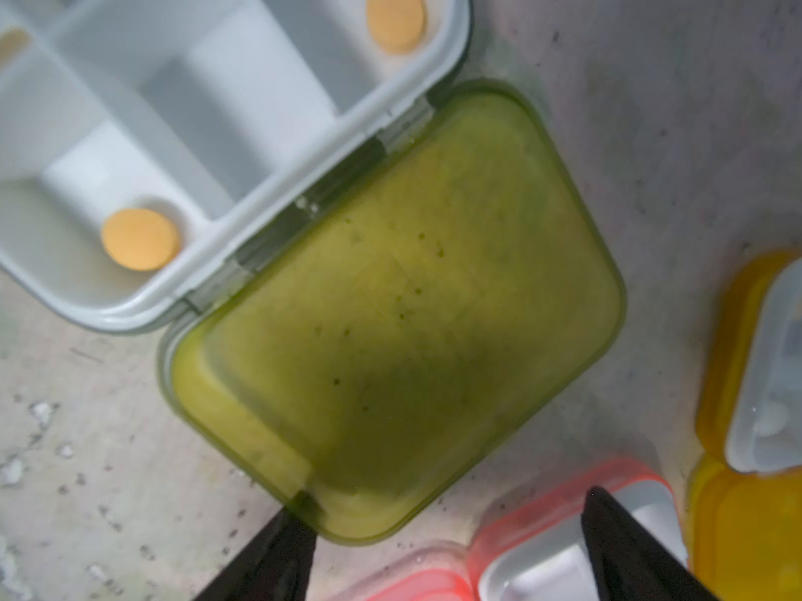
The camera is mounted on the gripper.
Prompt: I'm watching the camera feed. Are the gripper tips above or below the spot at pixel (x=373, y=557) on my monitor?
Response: above

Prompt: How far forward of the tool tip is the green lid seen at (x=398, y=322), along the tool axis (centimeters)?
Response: 1.5 centimeters

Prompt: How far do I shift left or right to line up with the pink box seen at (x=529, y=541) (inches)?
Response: right by 1.0 inches

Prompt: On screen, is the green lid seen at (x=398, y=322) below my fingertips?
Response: nope

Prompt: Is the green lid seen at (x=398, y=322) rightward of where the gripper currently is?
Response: nope

